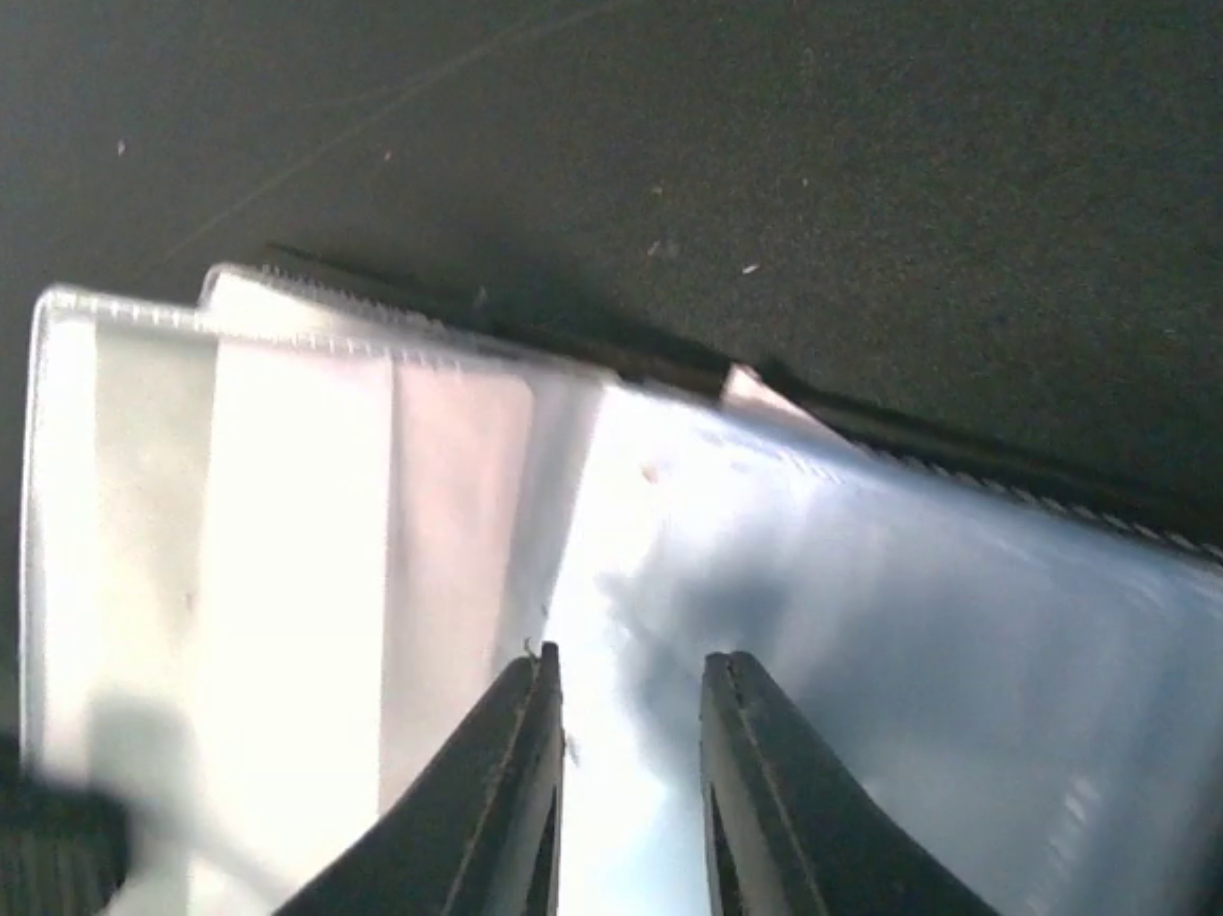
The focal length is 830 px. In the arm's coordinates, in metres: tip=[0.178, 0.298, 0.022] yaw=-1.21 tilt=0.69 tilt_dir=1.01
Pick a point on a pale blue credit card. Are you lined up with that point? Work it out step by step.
Pale blue credit card: pixel (936, 620)
Spot straight below the gripper: (648, 691)
Error right in the image ≈ 0.032 m
Error up in the image ≈ 0.009 m
Image right, in the arm's axes = (cos(yaw), sin(yaw)) = (cos(-1.21), sin(-1.21)) = (0.353, -0.936)
Image up, in the arm's axes = (-sin(yaw), cos(yaw)) = (0.936, 0.353)
Move = error right × image right + error up × image up = 0.032 × (0.353, -0.936) + 0.009 × (0.936, 0.353) = (0.020, -0.027) m
Target = tip + move = (0.178, 0.298) + (0.020, -0.027) = (0.198, 0.271) m
Length of the move = √(0.020² + (-0.027)²) = 0.034 m
Lined up (within 0.02 m)? 0.034 ≥ 0.02, so no
